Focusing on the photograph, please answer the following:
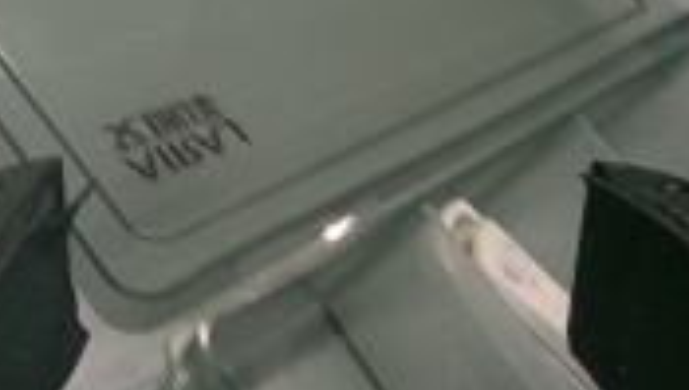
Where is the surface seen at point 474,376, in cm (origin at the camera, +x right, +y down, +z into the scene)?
(2.2, 3.2, 15.4)

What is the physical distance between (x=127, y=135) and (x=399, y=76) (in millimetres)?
80

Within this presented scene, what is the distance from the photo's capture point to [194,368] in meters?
0.12

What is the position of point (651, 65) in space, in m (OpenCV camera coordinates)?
(0.071, -0.030, 0.211)

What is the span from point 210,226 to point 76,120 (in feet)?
0.14

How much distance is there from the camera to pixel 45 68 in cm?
17.7

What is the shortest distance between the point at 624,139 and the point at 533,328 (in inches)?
3.31

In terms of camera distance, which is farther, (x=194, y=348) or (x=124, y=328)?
(x=124, y=328)

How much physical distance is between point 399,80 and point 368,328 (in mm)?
78

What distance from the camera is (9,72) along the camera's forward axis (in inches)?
6.82

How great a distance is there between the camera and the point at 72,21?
0.613 ft

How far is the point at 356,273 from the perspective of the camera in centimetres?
16.6

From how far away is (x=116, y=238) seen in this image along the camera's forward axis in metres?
0.15

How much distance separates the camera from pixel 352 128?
20.8 centimetres

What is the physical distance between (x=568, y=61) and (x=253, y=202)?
13.1 centimetres

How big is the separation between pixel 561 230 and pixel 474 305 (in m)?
0.05

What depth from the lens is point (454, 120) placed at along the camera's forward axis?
0.22 metres

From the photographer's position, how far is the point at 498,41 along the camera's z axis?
0.818ft

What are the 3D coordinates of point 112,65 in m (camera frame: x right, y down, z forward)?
(-0.052, -0.029, 0.186)
